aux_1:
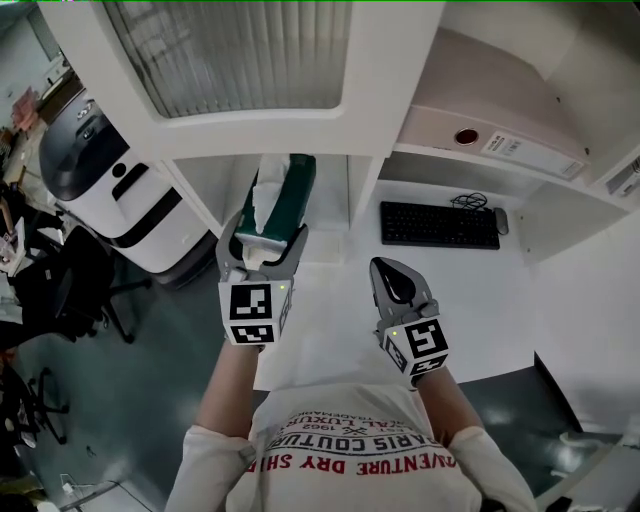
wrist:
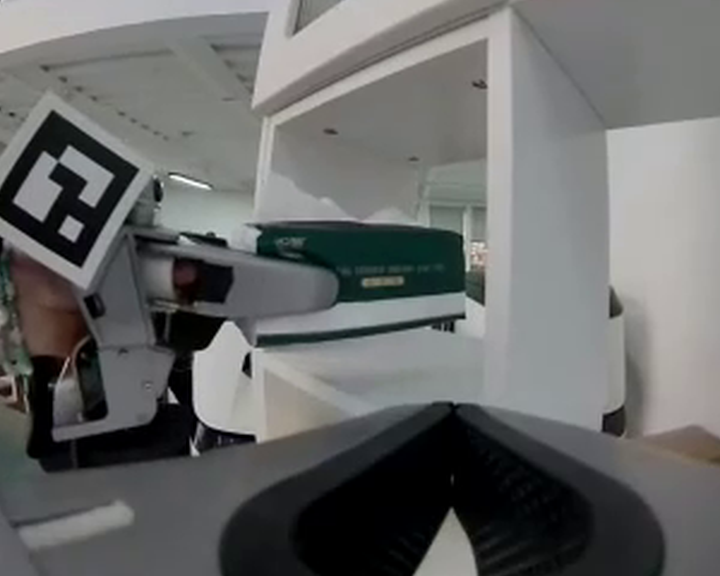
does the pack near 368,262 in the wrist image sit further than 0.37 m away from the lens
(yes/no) No
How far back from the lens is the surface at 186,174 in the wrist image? Roughly 5.907 m
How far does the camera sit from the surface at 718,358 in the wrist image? Roughly 0.609 m
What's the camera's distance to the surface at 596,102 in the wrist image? Roughly 0.238 m
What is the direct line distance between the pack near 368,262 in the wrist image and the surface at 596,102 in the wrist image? Roughly 0.239 m
